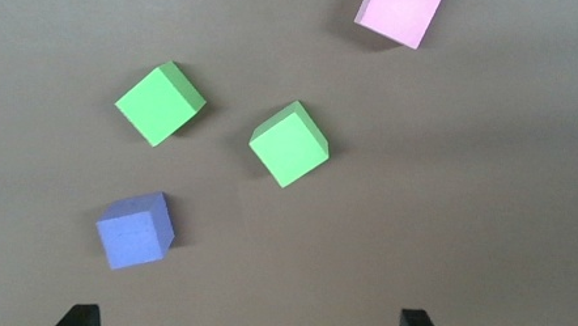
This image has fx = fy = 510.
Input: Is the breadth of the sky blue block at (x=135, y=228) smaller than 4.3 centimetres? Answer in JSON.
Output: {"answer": false}
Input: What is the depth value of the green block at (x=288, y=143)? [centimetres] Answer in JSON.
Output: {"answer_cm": 52.1}
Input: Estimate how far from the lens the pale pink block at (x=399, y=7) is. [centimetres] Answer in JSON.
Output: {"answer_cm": 48.7}
